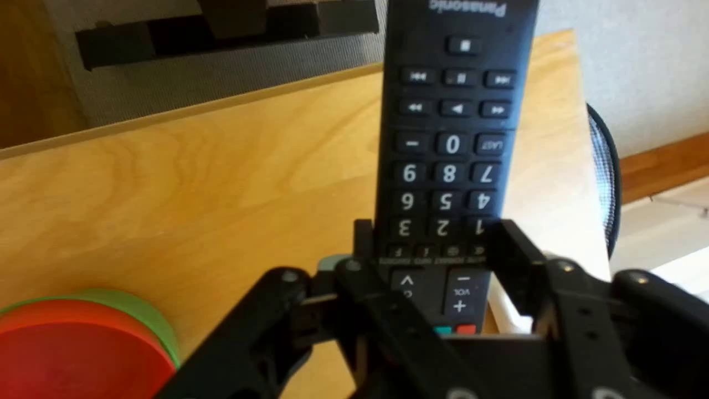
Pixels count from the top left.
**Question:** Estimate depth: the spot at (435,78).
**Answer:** ~5.4 inches

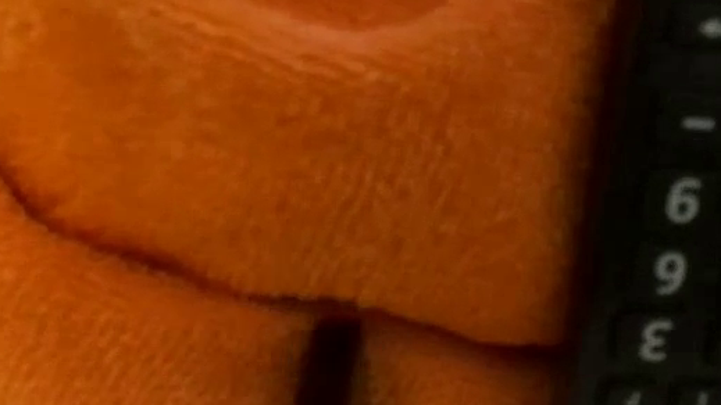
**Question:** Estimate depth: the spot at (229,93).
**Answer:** ~4.8 inches

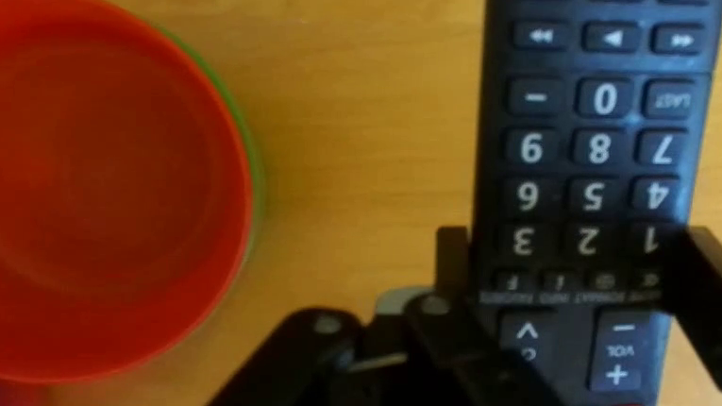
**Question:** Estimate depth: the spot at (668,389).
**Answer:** ~9.7 inches

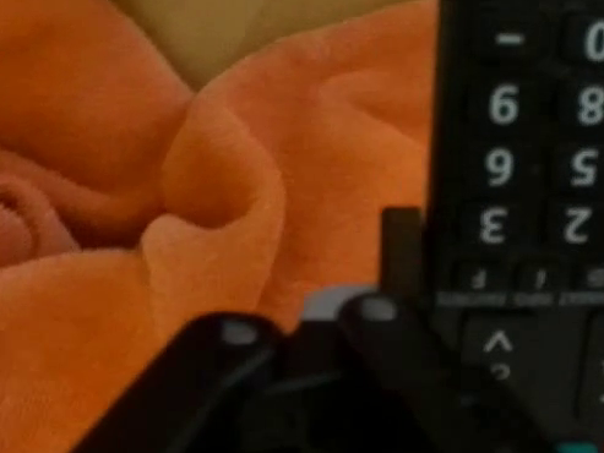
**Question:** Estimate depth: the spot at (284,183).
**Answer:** ~11.6 inches

